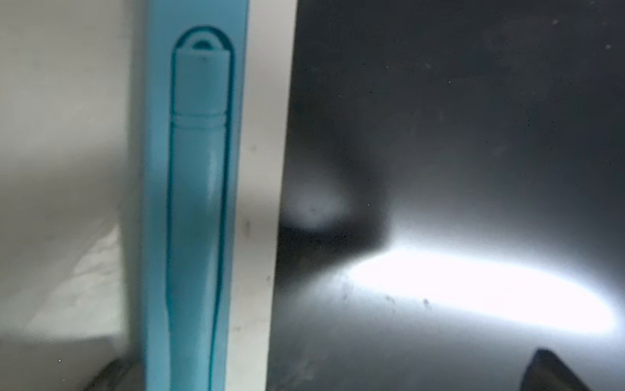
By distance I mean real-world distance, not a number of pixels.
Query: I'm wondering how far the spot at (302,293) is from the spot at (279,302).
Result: 0.5 centimetres
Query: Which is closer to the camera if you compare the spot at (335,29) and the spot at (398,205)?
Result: The spot at (335,29)
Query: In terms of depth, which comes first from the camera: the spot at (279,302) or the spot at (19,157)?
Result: The spot at (19,157)
